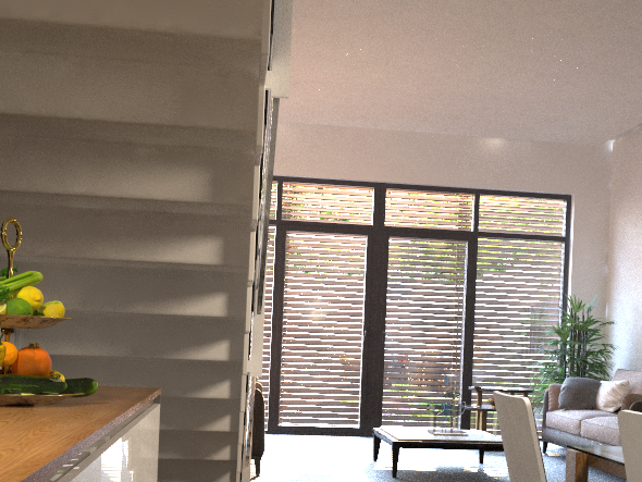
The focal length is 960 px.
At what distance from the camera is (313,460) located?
8.43 meters

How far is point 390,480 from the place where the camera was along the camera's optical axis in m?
7.35

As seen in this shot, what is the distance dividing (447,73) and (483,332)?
3.75m

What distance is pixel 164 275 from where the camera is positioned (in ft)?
11.8

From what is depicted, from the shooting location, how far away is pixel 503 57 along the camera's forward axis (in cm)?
792

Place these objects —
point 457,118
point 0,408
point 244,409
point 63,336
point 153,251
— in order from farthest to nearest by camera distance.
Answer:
point 457,118 > point 244,409 > point 63,336 > point 153,251 > point 0,408

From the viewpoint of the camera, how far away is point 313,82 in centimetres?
900

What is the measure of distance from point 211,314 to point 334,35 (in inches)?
176

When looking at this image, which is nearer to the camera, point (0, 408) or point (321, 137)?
point (0, 408)

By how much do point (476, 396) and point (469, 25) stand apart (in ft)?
17.0

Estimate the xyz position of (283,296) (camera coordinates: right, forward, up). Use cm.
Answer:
(-42, 1091, -63)

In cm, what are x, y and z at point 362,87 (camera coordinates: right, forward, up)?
(39, 909, 141)

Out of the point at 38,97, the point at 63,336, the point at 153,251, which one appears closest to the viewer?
the point at 38,97

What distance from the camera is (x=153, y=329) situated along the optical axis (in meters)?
3.86

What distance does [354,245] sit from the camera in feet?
36.5

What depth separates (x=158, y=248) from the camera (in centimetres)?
331

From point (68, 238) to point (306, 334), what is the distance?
7777 mm

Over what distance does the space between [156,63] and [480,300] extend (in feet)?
28.9

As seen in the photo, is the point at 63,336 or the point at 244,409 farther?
the point at 244,409

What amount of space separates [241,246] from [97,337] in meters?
0.87

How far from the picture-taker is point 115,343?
385 centimetres

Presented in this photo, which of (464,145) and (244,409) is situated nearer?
(244,409)

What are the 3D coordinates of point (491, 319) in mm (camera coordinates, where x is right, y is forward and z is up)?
(1995, 11178, -913)
